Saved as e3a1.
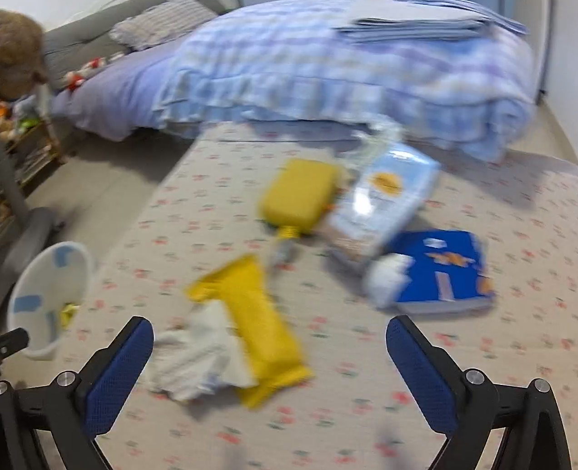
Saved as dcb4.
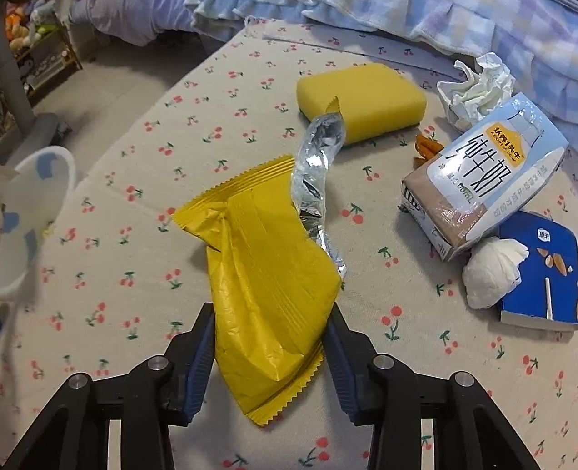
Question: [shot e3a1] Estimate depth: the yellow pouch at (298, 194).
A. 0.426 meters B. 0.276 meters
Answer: B.

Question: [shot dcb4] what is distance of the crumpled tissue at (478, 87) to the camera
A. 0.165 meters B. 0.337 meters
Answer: A.

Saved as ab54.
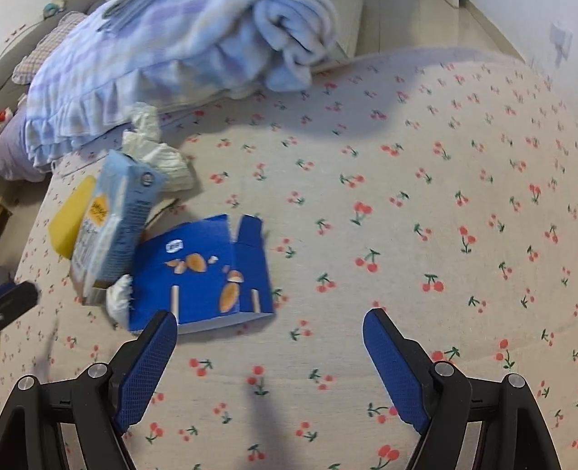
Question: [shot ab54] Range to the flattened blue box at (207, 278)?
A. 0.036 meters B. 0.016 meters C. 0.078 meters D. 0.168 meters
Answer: D.

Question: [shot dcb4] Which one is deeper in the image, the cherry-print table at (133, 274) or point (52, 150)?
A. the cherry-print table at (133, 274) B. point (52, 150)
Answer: B.

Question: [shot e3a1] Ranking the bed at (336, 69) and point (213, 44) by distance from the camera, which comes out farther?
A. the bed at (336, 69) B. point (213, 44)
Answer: B.

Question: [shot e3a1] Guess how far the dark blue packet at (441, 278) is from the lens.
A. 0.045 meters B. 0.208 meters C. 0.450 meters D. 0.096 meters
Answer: B.

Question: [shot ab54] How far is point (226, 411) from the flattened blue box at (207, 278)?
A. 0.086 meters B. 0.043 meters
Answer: A.

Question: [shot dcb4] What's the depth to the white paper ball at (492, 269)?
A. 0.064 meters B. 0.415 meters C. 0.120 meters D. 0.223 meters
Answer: C.

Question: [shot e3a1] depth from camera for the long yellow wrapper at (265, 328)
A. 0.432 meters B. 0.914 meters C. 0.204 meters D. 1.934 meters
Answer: C.

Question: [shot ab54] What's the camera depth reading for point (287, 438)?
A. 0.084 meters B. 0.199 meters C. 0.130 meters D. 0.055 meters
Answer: C.

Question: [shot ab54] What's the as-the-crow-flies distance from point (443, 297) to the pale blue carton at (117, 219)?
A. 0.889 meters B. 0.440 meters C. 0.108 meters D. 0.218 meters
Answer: D.

